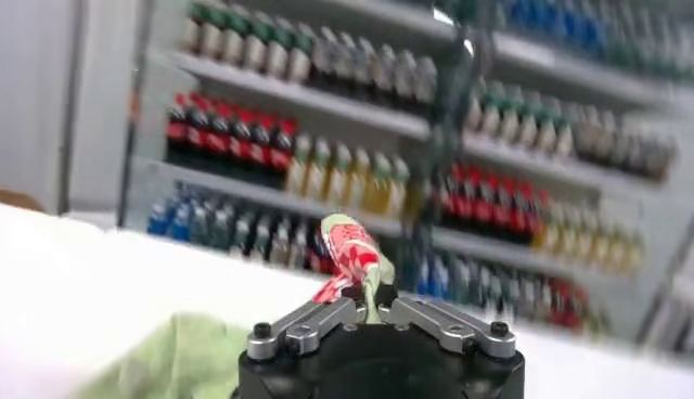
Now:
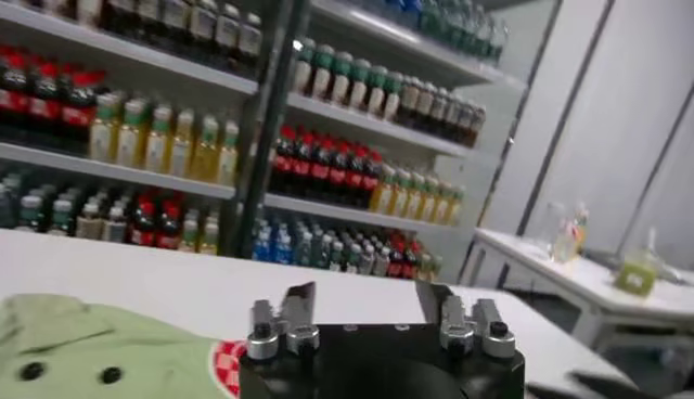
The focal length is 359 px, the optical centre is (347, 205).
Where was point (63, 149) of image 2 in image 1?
[268, 185]
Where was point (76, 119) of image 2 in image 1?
[279, 161]
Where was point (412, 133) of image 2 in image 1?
[586, 173]
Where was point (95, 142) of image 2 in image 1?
[292, 180]
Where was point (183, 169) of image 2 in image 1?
[358, 205]
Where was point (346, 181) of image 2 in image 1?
[510, 221]
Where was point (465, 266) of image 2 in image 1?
[651, 324]
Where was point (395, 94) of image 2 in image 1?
[568, 134]
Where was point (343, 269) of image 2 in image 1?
[499, 309]
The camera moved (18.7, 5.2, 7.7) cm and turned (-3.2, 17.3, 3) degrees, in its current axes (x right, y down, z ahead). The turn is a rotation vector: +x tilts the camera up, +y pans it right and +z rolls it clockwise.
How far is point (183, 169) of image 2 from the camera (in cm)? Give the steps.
In image 1: (358, 205)
Lens distortion: small
Corrected for the turn = (358, 205) rotated by (3.2, -17.3, -3) degrees = (247, 187)
Disparity in x = 247 - 183 = 64 px
Pixels from centre = 247 - 347 = -100 px
Depth = (focal length * move right - pixels from centre * move ahead) / disparity = (359 * 18.7 - (-100) * 7.7) / 64 = (6713.3 - (-770)) / 64 = 7483.3 / 64 = 116.9 cm
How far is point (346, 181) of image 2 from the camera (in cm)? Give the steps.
In image 1: (510, 221)
Lens distortion: small
Corrected for the turn = (510, 221) rotated by (3.2, -17.3, -3) degrees = (392, 195)
Disparity in x = 392 - 346 = 46 px
Pixels from centre = 392 - 347 = 45 px
Depth = (focal length * move right - pixels from centre * move ahead) / disparity = (359 * 18.7 - 45 * 7.7) / 46 = (6713.3 - 346.5) / 46 = 6366.8 / 46 = 138.4 cm
